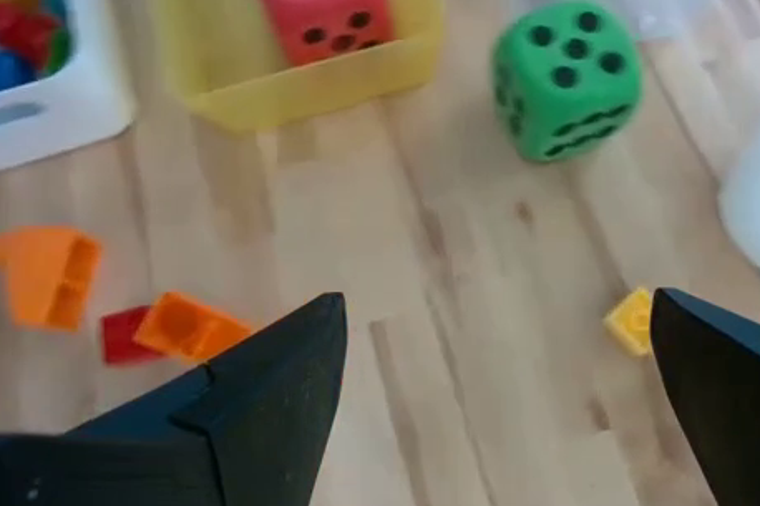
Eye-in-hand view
In the camera image, which way does the gripper travel when it goes straight from the yellow block at (626, 321) over to the red block at (121, 354): right or left?

left

Suppose the green die at (565, 57) gets nudged to the left in the picture; would it end up more centred?

yes

Sweeping upward from the bottom border of the picture, would the green die at (565, 57) be reached before the yellow block at (626, 321)?

no

If the photo were rotated 90 degrees clockwise, would the red block at (121, 354) appear above or below the yellow block at (626, 321)?

above

